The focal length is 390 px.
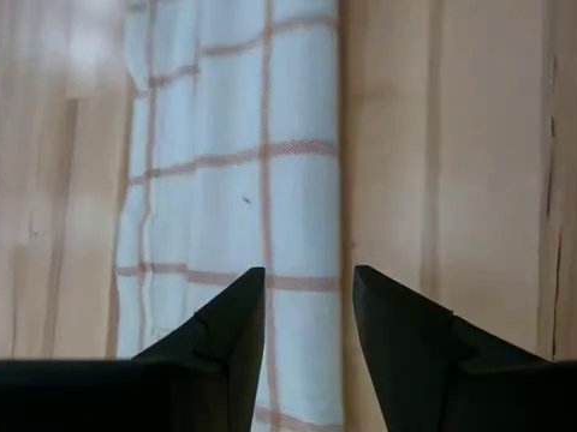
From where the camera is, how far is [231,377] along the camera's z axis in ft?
0.194

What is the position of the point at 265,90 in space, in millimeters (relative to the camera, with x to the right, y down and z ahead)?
(-14, -75, 234)

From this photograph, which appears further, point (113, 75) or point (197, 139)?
point (113, 75)

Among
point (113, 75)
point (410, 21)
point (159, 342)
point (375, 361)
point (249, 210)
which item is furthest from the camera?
point (113, 75)

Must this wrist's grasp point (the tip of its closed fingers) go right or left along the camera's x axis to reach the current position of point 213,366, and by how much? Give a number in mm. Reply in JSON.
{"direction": "left", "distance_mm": 18}

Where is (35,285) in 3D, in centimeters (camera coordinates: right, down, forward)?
(-23.0, 6.3, 34.5)

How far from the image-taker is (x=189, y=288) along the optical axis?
0.249m

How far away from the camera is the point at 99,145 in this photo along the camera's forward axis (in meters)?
0.315

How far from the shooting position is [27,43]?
398 mm

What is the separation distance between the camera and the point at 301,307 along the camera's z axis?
20.8 centimetres

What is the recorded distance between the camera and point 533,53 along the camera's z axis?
165mm

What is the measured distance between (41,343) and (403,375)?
358 millimetres

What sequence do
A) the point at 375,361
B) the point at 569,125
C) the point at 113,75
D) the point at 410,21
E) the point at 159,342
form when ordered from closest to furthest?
the point at 159,342 < the point at 375,361 < the point at 569,125 < the point at 410,21 < the point at 113,75

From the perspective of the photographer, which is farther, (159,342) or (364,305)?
(364,305)

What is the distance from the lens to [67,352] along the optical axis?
1.018ft

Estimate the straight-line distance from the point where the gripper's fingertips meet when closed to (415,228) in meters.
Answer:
0.090

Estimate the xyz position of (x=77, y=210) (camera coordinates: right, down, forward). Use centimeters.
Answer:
(-17.8, -0.5, 32.1)

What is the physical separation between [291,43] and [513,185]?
0.142 m

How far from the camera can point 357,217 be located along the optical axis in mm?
197

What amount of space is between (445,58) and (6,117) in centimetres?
43.7

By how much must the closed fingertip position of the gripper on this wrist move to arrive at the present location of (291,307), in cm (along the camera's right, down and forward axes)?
(-0.6, 3.0, 10.1)

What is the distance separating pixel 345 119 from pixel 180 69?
13.7 cm

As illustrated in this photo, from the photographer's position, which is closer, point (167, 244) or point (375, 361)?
point (375, 361)

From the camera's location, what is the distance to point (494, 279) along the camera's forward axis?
16.4 centimetres

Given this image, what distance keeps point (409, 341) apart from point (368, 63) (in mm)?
166

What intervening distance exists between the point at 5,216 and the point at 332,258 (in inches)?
14.29

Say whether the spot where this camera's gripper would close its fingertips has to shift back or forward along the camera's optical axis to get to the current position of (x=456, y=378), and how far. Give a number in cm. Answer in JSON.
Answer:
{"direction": "back", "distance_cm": 5.1}
